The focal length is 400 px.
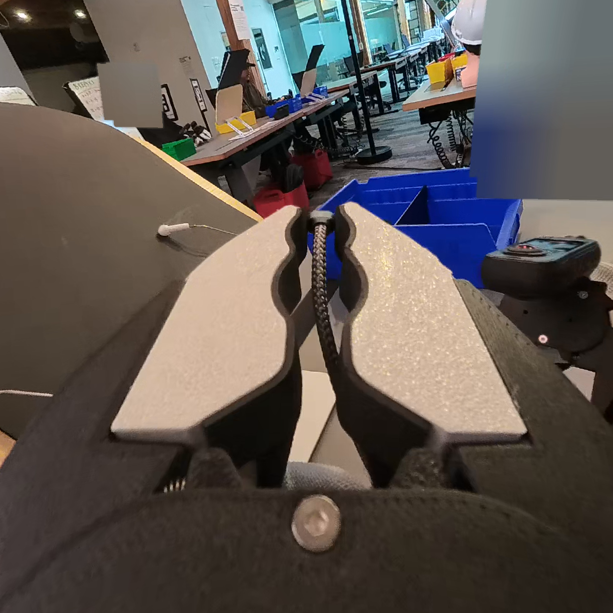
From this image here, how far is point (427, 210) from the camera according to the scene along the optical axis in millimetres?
694

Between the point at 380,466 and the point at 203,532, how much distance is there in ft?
1.02

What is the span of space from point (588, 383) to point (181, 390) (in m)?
0.30

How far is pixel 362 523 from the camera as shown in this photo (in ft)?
0.18

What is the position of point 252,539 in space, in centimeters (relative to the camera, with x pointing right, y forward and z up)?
(-0.6, 5.3, -2.7)

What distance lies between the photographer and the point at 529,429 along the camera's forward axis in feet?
0.22

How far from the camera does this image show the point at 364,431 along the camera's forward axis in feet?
0.25

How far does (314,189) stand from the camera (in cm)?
364.0

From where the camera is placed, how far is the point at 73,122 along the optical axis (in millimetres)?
421

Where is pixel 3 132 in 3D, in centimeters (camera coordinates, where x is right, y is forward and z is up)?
(-29.4, 37.9, 17.2)

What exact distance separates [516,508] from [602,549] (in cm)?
1.0

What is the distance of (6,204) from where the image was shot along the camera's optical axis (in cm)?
31.5

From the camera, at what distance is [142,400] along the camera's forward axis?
0.235 feet

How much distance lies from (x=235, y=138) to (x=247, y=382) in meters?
2.92

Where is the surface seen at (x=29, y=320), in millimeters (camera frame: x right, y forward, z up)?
(-174, 265, -5)

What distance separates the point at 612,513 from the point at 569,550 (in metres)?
0.01

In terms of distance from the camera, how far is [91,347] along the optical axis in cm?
27.2
